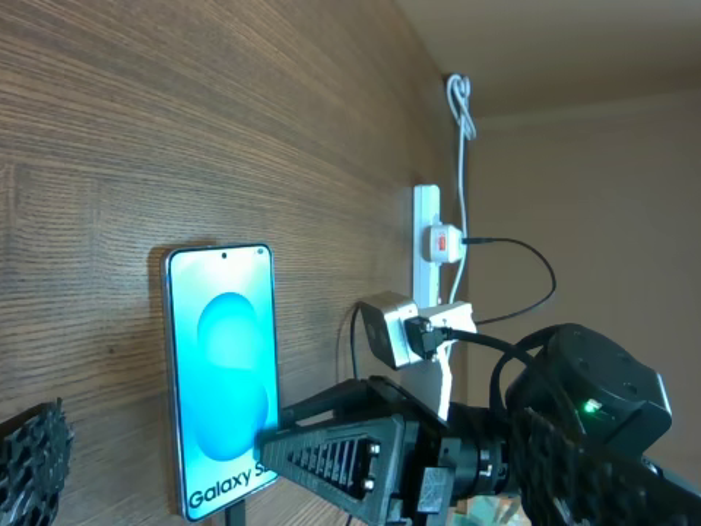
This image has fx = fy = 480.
**Left or right: where is the phone located at [218, 284] relative to the jaws?**
left

**distance from camera to the phone located at [218, 284], in inches? Leave out the unit.**
10.4

